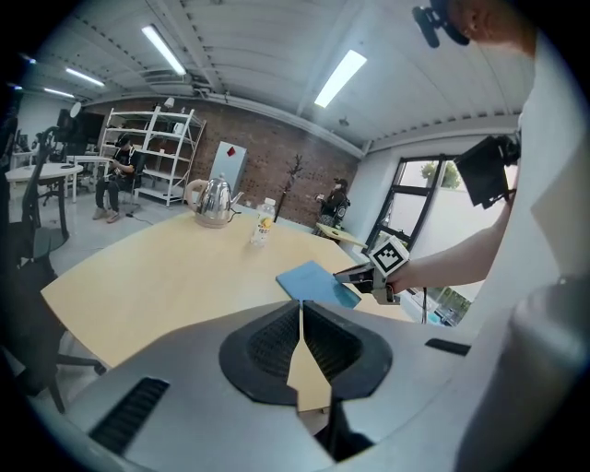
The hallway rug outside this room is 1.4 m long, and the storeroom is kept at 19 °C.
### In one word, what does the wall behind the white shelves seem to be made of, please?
Brick

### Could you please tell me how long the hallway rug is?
1.4 m

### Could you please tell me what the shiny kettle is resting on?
The pale wooden-looking table

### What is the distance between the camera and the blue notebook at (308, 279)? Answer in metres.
~0.40 meters

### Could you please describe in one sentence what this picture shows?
A fisheye view from a gripper shows a pale table holding several items in a large room, with people and shelves in the background.

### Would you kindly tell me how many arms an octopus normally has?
Eight arms

